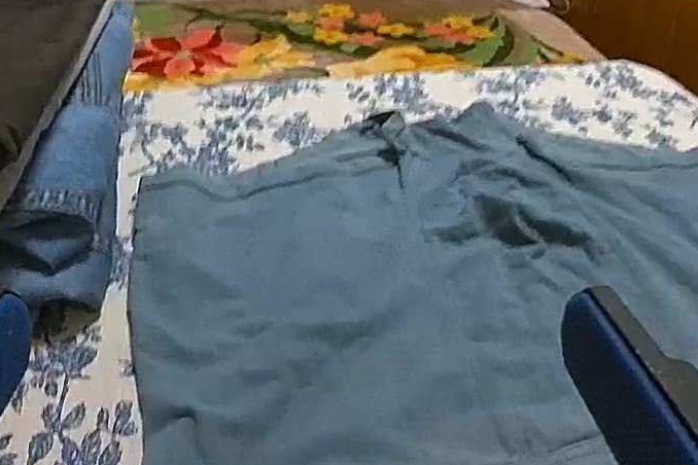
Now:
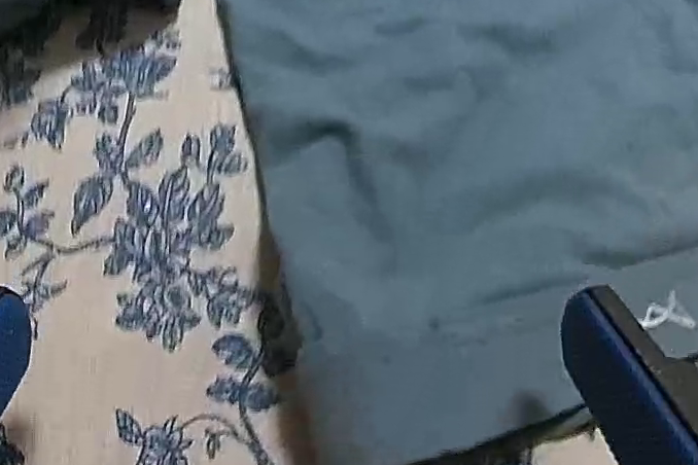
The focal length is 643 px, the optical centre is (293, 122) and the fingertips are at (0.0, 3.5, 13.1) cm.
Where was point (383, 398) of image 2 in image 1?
out of view
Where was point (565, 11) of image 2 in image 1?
[384, 304]
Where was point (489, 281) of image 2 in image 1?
out of view
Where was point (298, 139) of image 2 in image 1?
[166, 418]
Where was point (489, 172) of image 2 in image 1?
[294, 439]
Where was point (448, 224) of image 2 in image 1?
out of view
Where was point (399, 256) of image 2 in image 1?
out of view
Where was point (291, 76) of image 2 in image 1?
[170, 369]
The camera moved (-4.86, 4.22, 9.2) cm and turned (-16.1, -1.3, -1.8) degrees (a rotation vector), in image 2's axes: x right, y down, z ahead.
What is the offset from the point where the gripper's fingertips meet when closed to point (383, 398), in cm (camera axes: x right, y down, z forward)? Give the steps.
In image 1: out of view, so can't triangulate
Depth ≈ 11.6 cm
Right of the camera ≈ 1.7 cm
Down from the camera ≈ 5.4 cm
Offset = (right, down, depth) - fingertips = (1.7, 5.4, 11.6) - (0.0, 3.5, 13.1) = (1.7, 1.9, -1.5) cm
Is that point where the fingertips would close? maybe
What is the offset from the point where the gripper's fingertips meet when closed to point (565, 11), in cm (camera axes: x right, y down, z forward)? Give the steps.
In image 1: (384, 304)
Lens distortion: too large to triangulate
Depth ≈ 21.2 cm
Right of the camera ≈ 9.7 cm
Down from the camera ≈ -4.0 cm
Offset = (right, down, depth) - fingertips = (9.7, -4.0, 21.2) - (0.0, 3.5, 13.1) = (9.7, -7.5, 8.1) cm
Is that point where the fingertips would close? no
